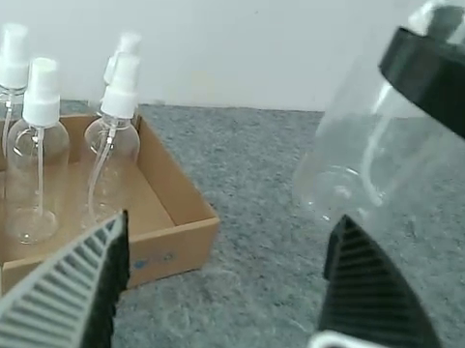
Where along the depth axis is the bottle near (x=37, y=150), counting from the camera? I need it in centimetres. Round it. 29
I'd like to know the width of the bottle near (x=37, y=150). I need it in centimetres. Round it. 4
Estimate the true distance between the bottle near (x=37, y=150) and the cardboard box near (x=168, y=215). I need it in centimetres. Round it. 15
